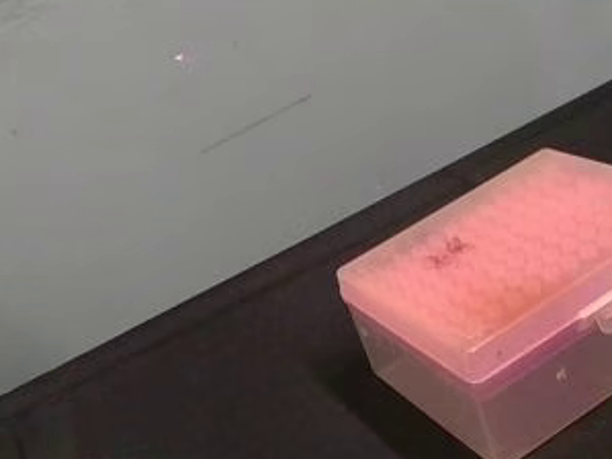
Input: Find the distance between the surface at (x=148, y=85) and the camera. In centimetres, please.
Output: About 63.9 centimetres.
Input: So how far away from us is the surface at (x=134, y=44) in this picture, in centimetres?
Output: About 62.3 centimetres.
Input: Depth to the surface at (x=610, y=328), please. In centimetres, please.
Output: About 27.8 centimetres.
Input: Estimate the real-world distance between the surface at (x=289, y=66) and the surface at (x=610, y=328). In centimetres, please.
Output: About 45.3 centimetres.
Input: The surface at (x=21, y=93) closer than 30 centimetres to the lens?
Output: No.
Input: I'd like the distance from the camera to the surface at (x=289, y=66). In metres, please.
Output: About 0.684 metres.
